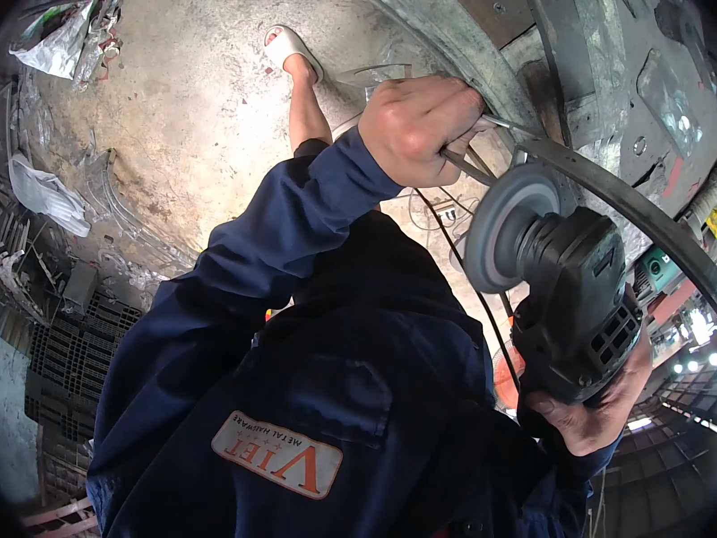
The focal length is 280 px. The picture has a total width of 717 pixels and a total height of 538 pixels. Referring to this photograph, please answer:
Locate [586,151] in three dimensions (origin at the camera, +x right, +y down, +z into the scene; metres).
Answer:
(0.188, -0.097, 0.154)

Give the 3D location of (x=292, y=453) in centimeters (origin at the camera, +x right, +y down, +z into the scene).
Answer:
(-4.0, 11.1, 13.7)

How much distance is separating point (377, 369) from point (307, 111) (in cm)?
71.4

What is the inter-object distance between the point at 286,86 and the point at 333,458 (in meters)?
1.119

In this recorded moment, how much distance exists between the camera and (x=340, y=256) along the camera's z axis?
38.8cm

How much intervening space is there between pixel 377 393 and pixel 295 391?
0.183 ft

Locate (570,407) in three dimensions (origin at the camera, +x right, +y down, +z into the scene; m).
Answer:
(0.122, 0.081, 0.110)

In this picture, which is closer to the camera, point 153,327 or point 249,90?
point 153,327

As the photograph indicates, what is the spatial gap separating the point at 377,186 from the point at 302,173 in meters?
0.069

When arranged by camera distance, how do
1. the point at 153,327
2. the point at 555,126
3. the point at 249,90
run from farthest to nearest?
1. the point at 249,90
2. the point at 153,327
3. the point at 555,126

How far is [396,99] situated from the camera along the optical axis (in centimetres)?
16.0

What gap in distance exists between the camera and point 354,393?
172 mm

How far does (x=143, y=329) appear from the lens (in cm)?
17.5

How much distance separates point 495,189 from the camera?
0.391 feet

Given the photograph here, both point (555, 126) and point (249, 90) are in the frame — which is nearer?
point (555, 126)

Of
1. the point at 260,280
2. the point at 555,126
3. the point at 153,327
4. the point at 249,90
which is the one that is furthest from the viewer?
the point at 249,90

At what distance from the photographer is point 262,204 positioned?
0.239 m

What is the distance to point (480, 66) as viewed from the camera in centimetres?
11.6

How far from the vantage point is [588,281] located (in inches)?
3.27

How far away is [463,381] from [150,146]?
1.420 m

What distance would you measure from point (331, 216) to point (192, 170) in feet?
3.970

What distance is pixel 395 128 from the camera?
161 millimetres
